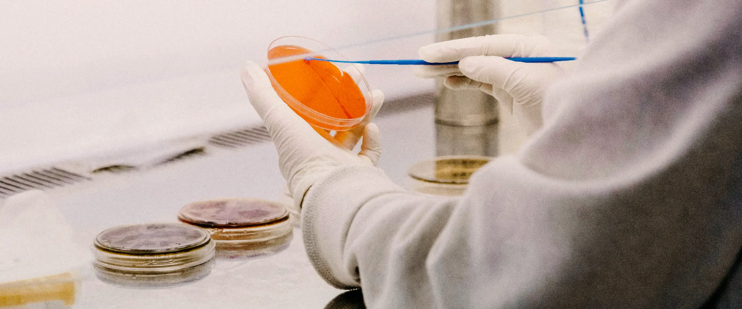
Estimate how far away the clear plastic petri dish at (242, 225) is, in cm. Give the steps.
Edge pixels: (178, 220), (292, 220)
Real size ~ 9.8 cm
Size in pixels = 292 - 178 = 114 px
Focal length ~ 1570 px
Distance = focal length * real size / size in pixels = 1570 * 9.8 / 114 = 135.0 cm
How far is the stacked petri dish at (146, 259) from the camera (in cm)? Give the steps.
Edge pixels: (93, 255), (215, 255)
Real size ~ 9.9 cm
Size in pixels = 215 - 93 = 122 px
Distance = focal length * real size / size in pixels = 1570 * 9.9 / 122 = 127.4 cm
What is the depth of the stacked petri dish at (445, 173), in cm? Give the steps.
Edge pixels: (410, 187), (492, 157)
Real size ~ 8.3 cm
Size in pixels = sqrt((492 - 410)**2 + (187 - 157)**2) = 87 px
Distance = focal length * real size / size in pixels = 1570 * 8.3 / 87 = 149.8 cm
